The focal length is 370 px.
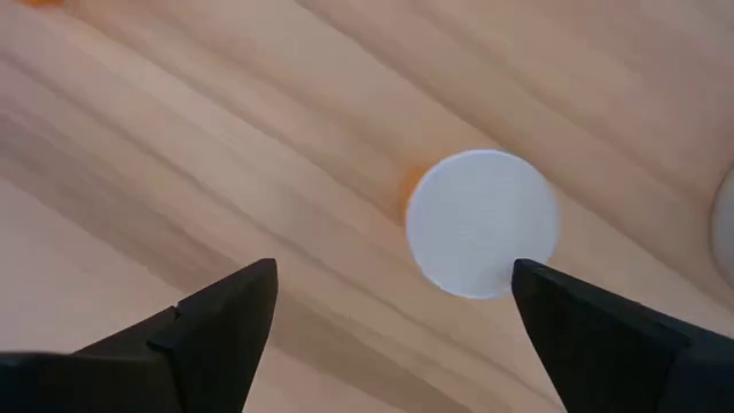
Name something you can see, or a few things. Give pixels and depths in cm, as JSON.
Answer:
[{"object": "orange bottle", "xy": [482, 224], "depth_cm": 11.5}]

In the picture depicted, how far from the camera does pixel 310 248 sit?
0.597 ft

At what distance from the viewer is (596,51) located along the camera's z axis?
168mm

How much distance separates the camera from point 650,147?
0.17 meters

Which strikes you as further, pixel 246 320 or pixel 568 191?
pixel 568 191

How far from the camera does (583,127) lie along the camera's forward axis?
173mm

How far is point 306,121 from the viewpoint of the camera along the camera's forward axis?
0.17 meters

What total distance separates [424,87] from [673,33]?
11.5 centimetres

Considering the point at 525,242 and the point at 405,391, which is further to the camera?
the point at 405,391

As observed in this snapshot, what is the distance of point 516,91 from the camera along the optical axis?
0.17m

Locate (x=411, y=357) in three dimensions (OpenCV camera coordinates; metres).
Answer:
(0.024, 0.075, 0.189)

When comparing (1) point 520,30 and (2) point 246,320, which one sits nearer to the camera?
(2) point 246,320

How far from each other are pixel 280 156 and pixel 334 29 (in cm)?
6.3

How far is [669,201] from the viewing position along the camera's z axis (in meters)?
0.18

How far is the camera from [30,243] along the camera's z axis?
7.21 inches

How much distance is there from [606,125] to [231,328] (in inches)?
7.17

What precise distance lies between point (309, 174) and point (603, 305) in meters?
0.13

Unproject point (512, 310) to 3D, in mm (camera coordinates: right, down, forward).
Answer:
(74, 50, 186)
